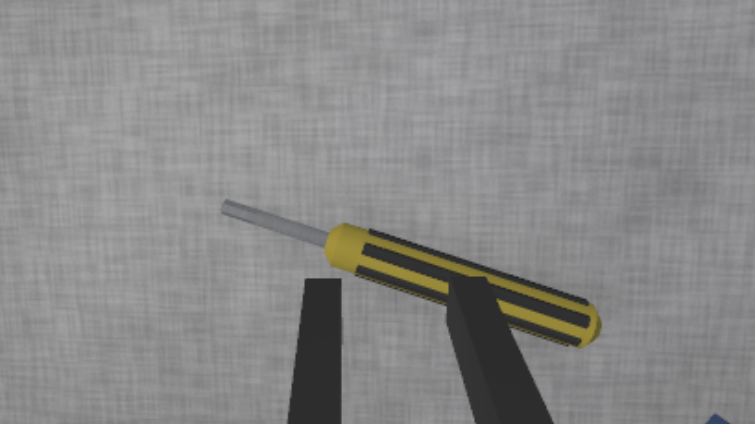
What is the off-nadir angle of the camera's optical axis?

around 7 degrees

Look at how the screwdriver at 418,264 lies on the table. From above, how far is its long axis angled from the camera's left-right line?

around 18 degrees

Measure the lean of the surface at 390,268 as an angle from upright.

around 83 degrees

